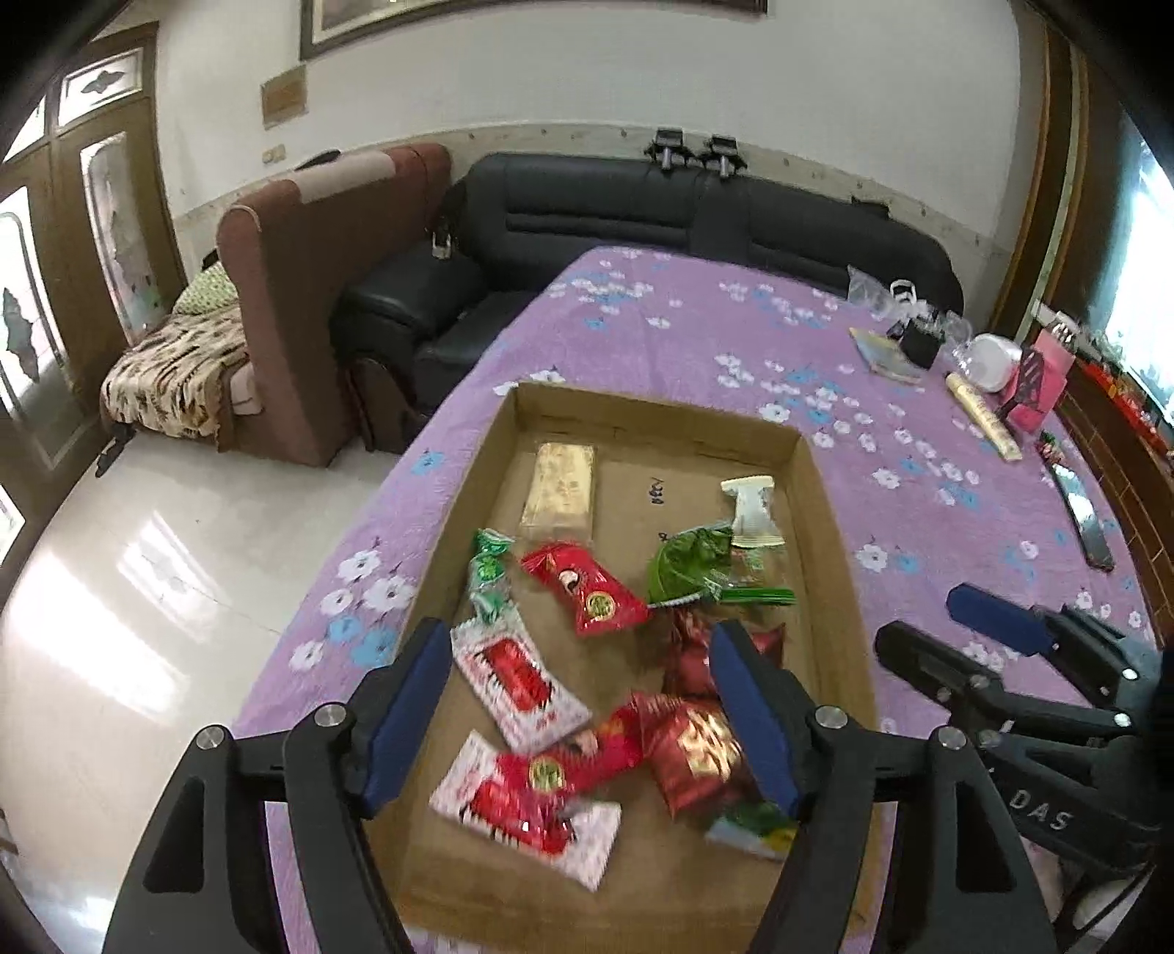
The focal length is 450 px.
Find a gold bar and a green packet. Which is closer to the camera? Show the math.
Gold bar: pixel (562, 489), depth: about 25.7 cm
Green packet: pixel (694, 562), depth: about 21.3 cm
Depths: 21.3 < 25.7
Answer: green packet
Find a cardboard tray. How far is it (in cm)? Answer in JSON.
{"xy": [830, 529], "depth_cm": 23.1}
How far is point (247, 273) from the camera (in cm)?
78.3
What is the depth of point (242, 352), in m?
1.10
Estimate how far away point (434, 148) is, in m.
1.23
